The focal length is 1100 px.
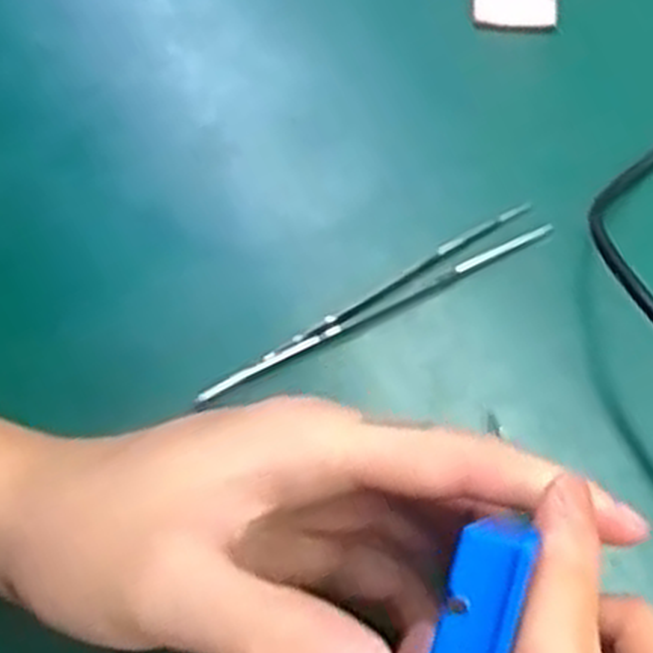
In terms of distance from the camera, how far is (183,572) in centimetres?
23.8

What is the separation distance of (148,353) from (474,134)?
14.0 cm

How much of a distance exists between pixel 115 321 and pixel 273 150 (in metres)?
0.086

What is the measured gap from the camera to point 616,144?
390mm

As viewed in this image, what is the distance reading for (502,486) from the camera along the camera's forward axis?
251 millimetres

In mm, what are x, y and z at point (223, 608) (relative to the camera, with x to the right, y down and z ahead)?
(-21, 59, 234)

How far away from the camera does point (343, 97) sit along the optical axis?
16.09 inches

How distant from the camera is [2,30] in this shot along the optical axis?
42.4 centimetres

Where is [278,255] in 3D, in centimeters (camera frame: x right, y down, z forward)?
(-1.6, -2.4, 37.9)

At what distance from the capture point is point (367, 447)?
0.261 m

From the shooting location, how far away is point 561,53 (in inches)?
16.10

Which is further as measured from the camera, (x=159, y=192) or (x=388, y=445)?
(x=159, y=192)

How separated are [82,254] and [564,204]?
6.68 inches

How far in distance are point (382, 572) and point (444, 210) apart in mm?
136

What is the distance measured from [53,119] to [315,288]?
0.411 ft

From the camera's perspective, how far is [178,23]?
1.396 feet

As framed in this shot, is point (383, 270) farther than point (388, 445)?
Yes

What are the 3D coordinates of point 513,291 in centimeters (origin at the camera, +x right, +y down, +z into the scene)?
(6.5, -1.2, 37.8)

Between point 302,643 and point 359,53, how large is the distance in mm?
251

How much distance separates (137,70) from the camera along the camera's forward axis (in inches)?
16.45
